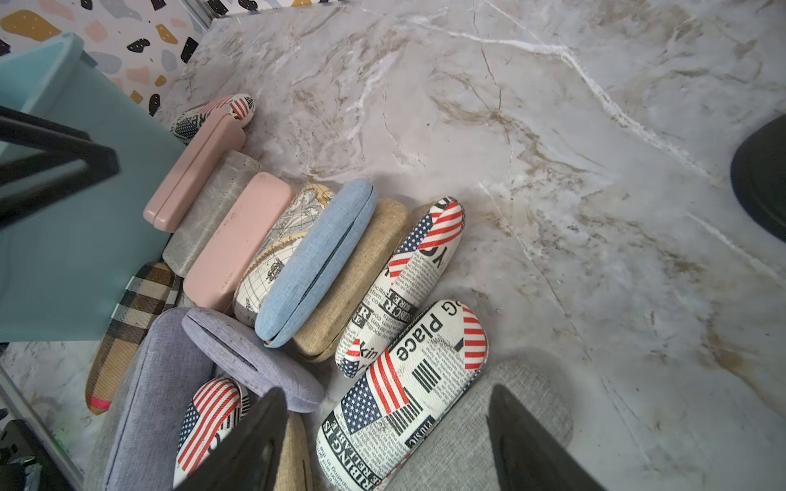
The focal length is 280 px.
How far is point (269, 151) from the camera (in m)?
0.40
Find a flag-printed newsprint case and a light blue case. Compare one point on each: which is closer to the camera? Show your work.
Flag-printed newsprint case: pixel (405, 393), depth ≈ 20.3 cm
Light blue case: pixel (326, 248), depth ≈ 23.0 cm
Compare the depths: 20.3 < 23.0
Closer to the camera: flag-printed newsprint case
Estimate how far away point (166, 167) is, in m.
0.37
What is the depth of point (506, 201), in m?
0.26
